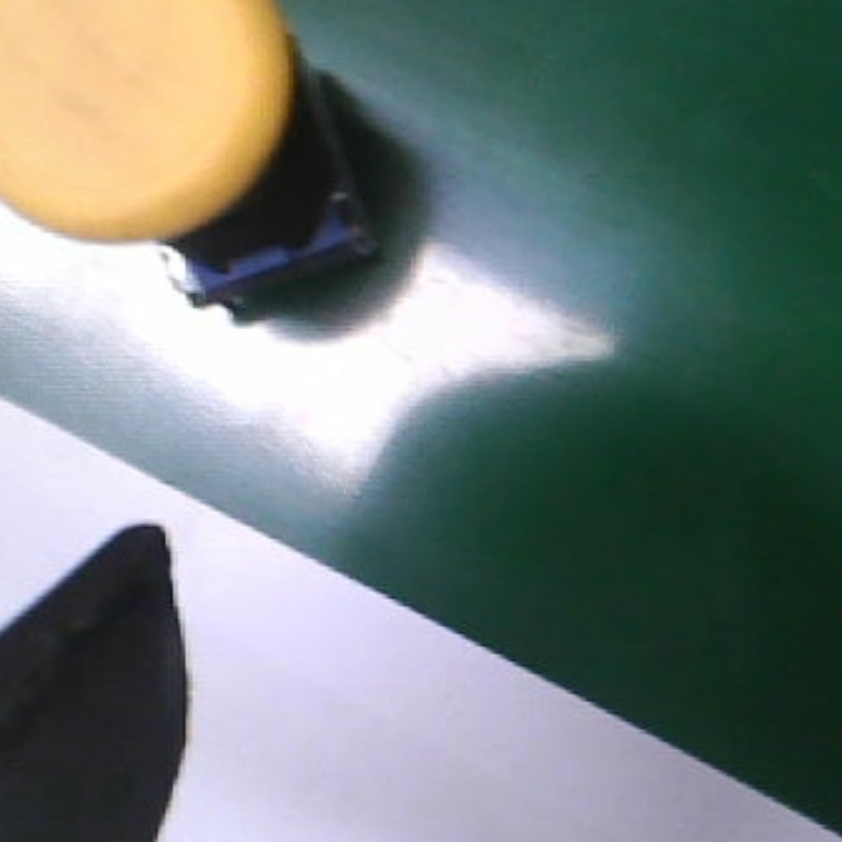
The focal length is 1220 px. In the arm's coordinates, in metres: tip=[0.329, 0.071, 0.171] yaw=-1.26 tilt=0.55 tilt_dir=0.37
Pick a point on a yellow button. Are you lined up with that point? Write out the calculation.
Yellow button: at (116, 53)
Going straight down, the gripper lands at: (557, 564)
Gap right in the picture ≈ -0.045 m
Gap up in the picture ≈ 0.059 m
Picture right, in the arm's axes = (cos(yaw), sin(yaw)) = (cos(-1.26), sin(-1.26)) = (0.306, -0.952)
Picture up, in the arm's axes = (-sin(yaw), cos(yaw)) = (0.952, 0.306)
Move = gap right × picture right + gap up × picture up = -0.045 × (0.306, -0.952) + 0.059 × (0.952, 0.306) = (0.042, 0.061) m
New position = tip + move = (0.329, 0.071) + (0.042, 0.061) = (0.371, 0.132) m
Distance to move = √(0.042² + 0.061²) = 0.074 m
Lined up (within 0.02 m)? 0.074 ≥ 0.02, so no
